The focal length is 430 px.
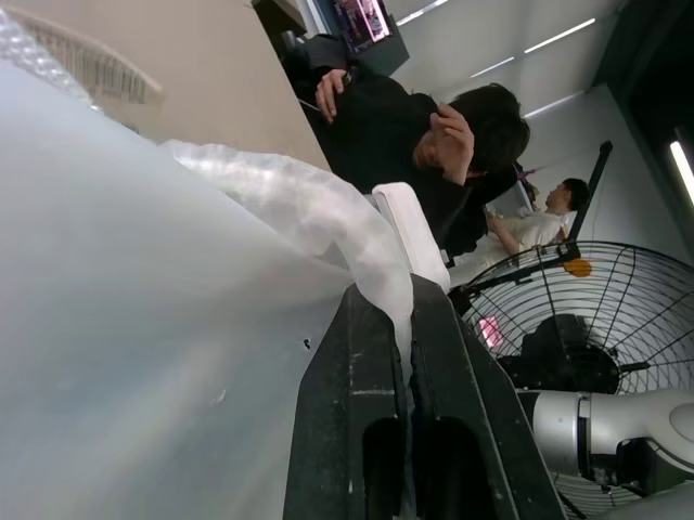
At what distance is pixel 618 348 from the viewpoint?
2.510ft

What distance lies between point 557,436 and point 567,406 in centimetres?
2.5

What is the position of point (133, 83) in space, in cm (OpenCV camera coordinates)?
(-12.8, -10.7, 25.3)

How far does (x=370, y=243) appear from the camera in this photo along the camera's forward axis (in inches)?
3.01

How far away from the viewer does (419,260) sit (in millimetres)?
97

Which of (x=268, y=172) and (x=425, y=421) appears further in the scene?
(x=268, y=172)

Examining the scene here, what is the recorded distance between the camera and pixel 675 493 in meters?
0.267

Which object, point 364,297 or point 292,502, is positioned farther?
point 364,297

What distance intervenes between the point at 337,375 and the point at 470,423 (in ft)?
0.066

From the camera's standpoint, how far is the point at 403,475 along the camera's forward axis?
63 millimetres

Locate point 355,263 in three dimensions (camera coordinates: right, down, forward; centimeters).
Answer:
(0.1, 0.0, 7.7)

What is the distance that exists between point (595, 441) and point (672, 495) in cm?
5.1

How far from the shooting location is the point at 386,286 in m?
0.074

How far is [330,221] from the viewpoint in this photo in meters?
0.080

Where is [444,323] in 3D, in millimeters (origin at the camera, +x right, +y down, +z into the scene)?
(16, 10, 70)

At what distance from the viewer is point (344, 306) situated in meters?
0.075

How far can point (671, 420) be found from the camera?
0.957 feet

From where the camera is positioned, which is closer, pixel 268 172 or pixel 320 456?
pixel 320 456

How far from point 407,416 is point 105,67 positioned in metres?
0.260
